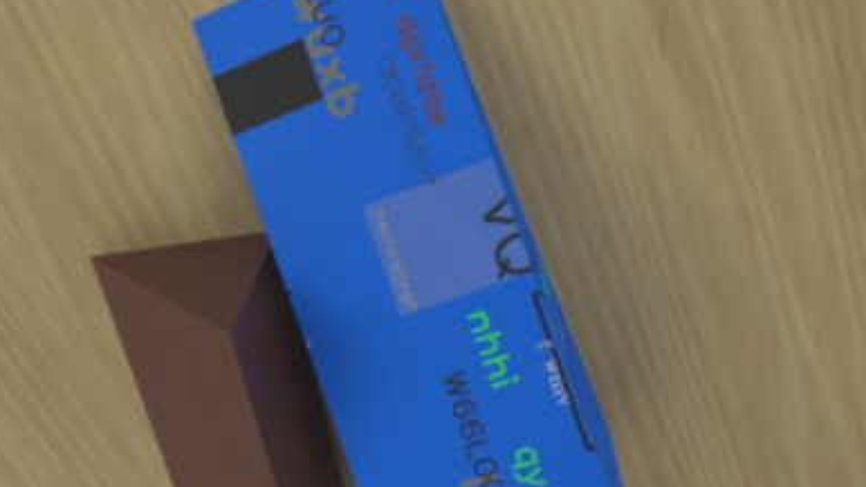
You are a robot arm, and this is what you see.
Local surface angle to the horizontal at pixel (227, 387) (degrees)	46
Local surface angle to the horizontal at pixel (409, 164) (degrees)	23
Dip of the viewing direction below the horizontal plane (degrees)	66
